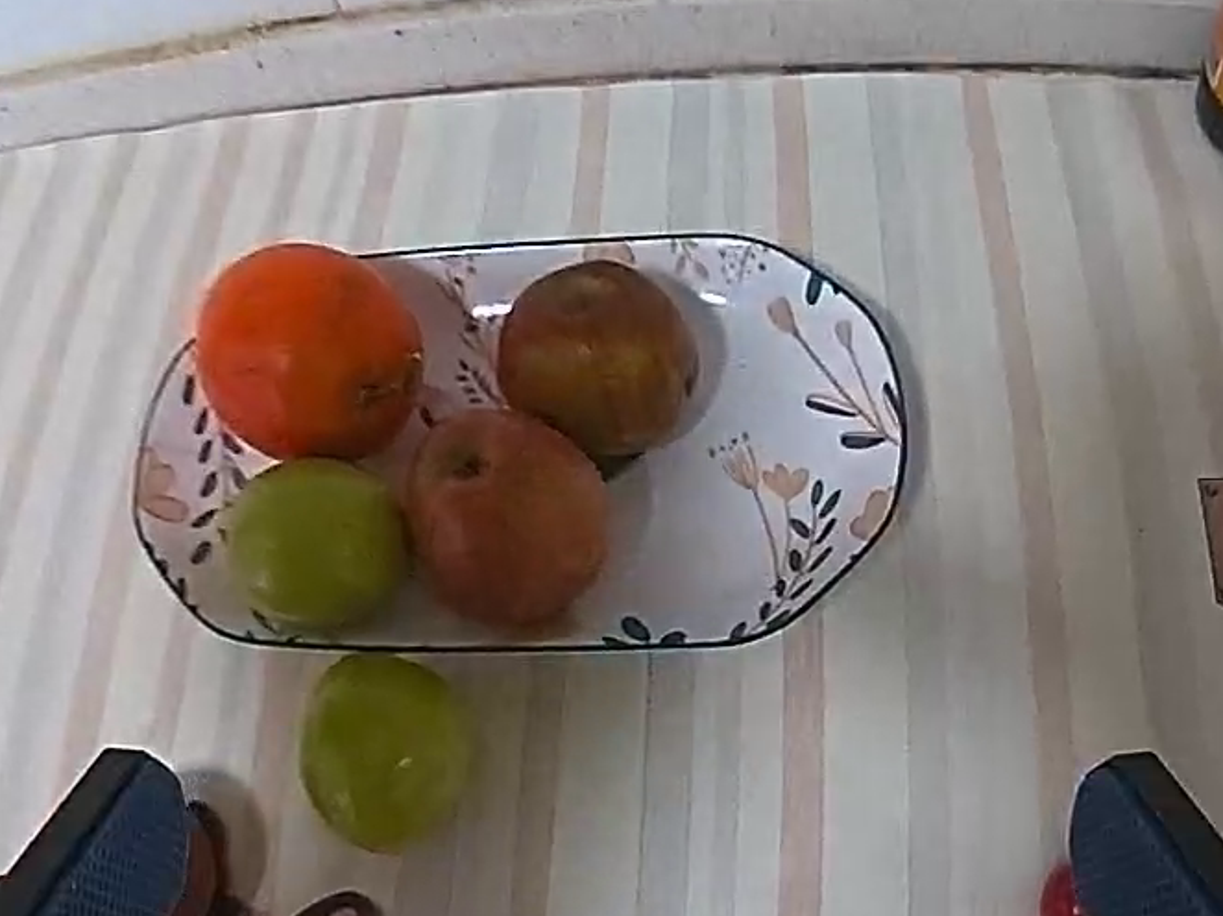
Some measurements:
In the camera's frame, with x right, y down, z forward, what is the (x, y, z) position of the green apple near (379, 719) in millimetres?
(-72, 81, 327)

